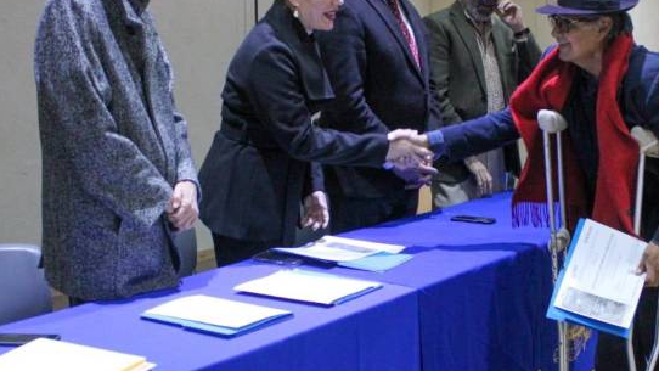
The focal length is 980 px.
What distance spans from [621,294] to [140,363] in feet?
3.93

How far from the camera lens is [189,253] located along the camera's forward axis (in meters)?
2.91

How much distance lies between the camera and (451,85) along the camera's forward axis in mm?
3890

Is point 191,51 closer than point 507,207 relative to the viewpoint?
No

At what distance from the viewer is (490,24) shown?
157 inches

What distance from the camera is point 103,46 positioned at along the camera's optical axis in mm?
2161

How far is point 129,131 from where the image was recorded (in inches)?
87.4

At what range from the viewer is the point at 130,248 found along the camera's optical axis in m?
2.23

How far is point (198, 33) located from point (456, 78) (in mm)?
2016

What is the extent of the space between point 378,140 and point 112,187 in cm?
99

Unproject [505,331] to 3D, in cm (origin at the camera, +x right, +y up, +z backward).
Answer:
(49, -41, -272)

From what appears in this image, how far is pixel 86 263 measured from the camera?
7.22 ft

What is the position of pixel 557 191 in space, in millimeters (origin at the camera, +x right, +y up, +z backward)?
(637, -17, -2719)

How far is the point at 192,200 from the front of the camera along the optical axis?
2.31 m

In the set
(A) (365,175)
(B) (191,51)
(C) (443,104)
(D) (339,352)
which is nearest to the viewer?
(D) (339,352)

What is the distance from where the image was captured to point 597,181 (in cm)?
250

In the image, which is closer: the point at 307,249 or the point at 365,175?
the point at 307,249

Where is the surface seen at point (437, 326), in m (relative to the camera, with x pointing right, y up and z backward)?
(0.26, -0.35, -2.40)

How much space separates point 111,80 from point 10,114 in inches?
106

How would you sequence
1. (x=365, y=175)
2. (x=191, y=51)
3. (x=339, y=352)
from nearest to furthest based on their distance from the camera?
(x=339, y=352) → (x=365, y=175) → (x=191, y=51)

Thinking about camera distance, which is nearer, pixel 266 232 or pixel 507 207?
pixel 266 232

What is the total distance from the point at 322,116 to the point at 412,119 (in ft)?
1.14

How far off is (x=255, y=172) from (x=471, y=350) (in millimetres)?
762
